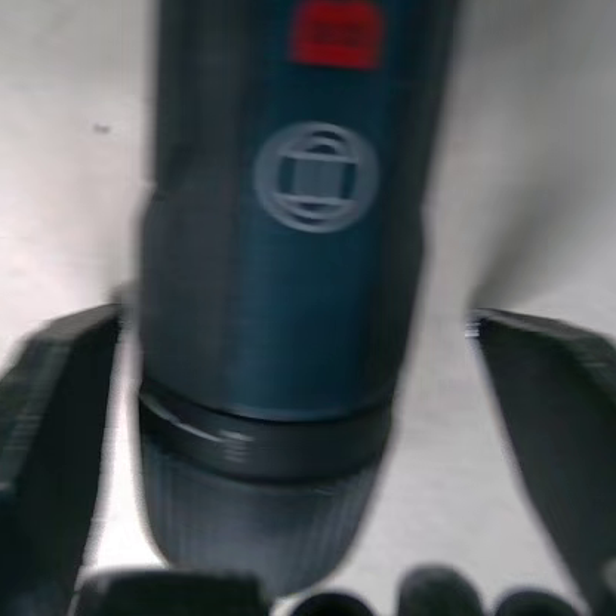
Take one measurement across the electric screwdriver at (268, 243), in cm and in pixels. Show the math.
Physical size ~ 3.9 cm
Opposite edges: (143, 235), (422, 253)
Apparent size = sqrt((422 - 143)**2 + (253 - 235)**2) = 280 px
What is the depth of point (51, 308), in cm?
9.8
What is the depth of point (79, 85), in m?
0.084
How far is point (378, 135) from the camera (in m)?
0.067
